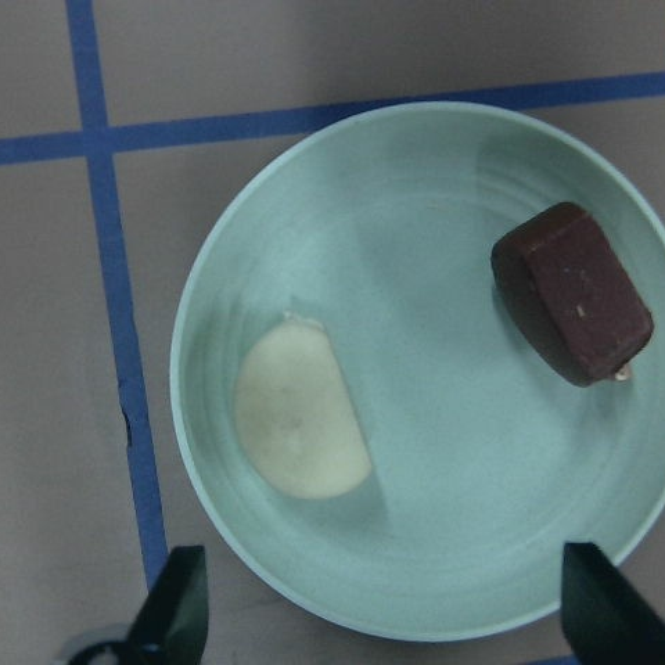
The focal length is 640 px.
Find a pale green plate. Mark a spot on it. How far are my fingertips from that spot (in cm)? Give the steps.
Where the fingertips would meet: at (380, 564), depth ≈ 16.0 cm
Pale green plate: at (365, 232), depth ≈ 25.2 cm
Forward = object depth - fingertip depth = 25.2 - 16.0 = 9.2 cm
Right of the fingertips ≈ 0.1 cm
Down from the fingertips ≈ -9.7 cm
Total distance = sqrt(forward^2 + right^2 + down^2) = sqrt(9.2^2 + 0.1^2 + (-9.7)^2) = 13.4 cm
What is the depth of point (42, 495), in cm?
25.0
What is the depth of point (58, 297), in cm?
24.7
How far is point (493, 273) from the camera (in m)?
0.257
